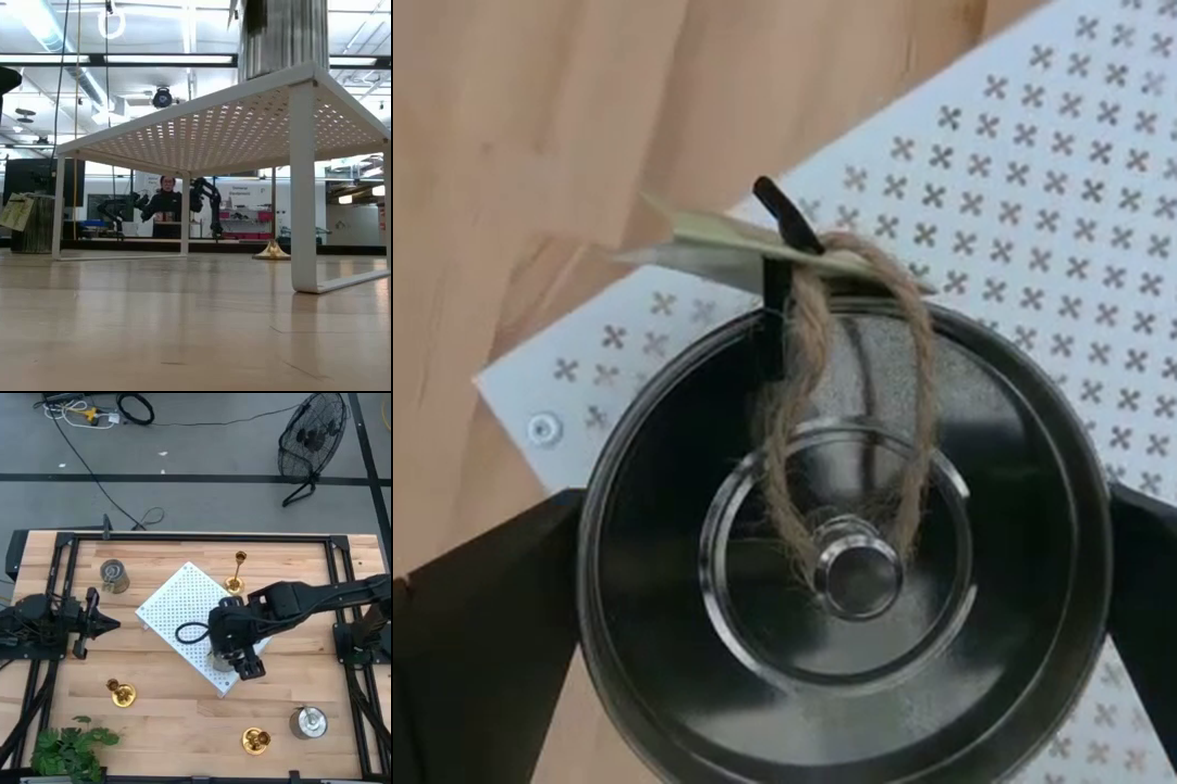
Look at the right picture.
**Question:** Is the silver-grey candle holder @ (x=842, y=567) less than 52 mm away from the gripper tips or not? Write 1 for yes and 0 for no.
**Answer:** 1

